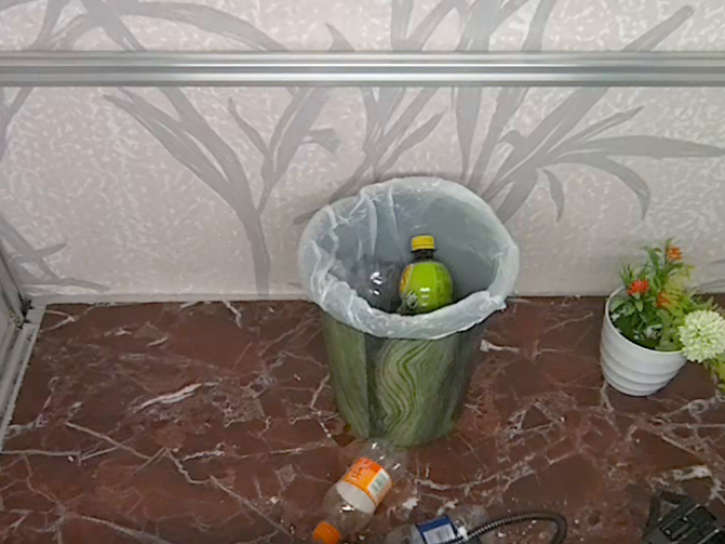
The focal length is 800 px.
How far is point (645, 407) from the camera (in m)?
1.110
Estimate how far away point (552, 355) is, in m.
1.169
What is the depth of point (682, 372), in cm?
108.9
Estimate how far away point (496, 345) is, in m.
1.175
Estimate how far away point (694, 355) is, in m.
0.994
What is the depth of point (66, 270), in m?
1.229
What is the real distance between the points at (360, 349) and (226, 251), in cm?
38.8
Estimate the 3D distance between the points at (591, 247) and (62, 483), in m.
0.830
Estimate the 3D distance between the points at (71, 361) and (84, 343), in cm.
3.7
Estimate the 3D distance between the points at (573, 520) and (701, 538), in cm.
26.0
